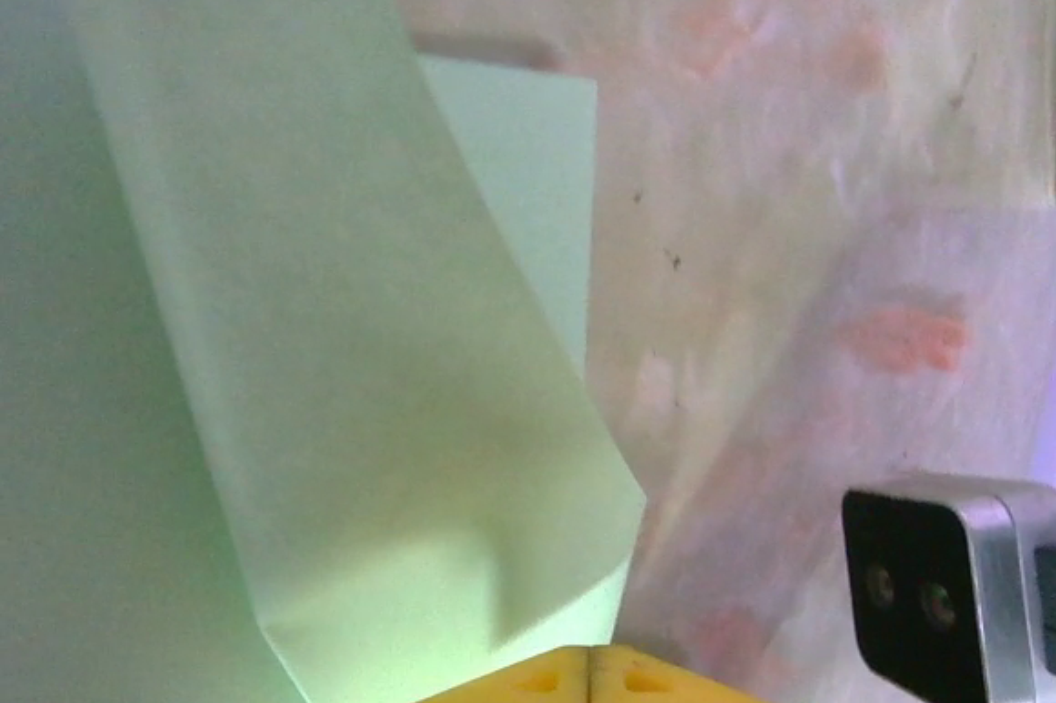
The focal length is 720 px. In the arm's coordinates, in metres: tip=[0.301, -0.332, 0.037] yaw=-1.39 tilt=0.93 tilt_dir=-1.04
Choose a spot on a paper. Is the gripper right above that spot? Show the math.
Paper: pixel (403, 432)
Going straight down, the gripper lands at: (474, 585)
Offset right in the image ≈ -0.017 m
Offset up in the image ≈ 0.029 m
Image right, in the arm's axes = (cos(yaw), sin(yaw)) = (cos(-1.39), sin(-1.39)) = (0.180, -0.984)
Image up, in the arm's axes = (-sin(yaw), cos(yaw)) = (0.984, 0.180)
Move = offset right × image right + offset up × image up = -0.017 × (0.180, -0.984) + 0.029 × (0.984, 0.180) = (0.025, 0.022) m
Target = tip + move = (0.301, -0.332) + (0.025, 0.022) = (0.326, -0.310) m
Length of the move = √(0.025² + 0.022²) = 0.033 m
Lined up (within 0.02 m)? 0.033 ≥ 0.02, so no
